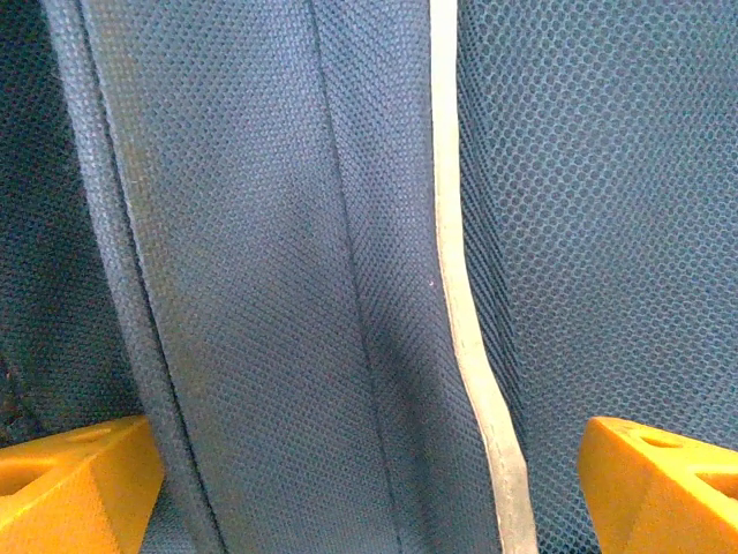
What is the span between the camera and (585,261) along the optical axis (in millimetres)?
107

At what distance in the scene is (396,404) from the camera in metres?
0.112

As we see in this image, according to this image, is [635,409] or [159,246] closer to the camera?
[159,246]

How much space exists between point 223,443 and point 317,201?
55 millimetres

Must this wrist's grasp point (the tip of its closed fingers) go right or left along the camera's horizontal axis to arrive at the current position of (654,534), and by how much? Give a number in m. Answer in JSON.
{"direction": "right", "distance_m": 0.044}

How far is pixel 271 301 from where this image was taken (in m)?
0.097

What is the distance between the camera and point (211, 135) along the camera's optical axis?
0.090m

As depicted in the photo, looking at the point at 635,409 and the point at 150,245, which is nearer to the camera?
the point at 150,245

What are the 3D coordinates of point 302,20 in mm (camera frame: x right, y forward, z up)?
(-13, 93, 52)

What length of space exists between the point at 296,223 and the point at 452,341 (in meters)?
0.042

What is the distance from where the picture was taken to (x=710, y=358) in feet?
0.373

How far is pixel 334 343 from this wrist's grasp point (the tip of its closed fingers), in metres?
0.024

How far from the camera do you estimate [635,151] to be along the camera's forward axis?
0.352 ft

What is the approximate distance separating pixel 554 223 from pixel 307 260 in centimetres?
5.8

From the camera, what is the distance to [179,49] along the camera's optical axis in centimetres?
8.2

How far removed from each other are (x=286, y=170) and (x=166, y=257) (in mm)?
31

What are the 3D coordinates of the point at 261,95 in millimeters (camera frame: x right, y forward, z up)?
(-22, 93, 37)

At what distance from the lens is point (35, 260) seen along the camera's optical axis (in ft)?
0.319

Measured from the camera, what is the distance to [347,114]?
9.9cm

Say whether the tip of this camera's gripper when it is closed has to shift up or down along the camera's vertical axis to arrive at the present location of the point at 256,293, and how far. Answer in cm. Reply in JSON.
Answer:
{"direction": "up", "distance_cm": 3.0}

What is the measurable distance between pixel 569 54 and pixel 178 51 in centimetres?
8.2

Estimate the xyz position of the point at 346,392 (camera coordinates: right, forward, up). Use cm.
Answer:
(-0.5, 11.0, -2.9)

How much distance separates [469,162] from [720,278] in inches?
2.71

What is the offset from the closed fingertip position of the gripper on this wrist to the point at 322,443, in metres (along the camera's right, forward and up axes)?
(-0.011, 0.013, -0.006)
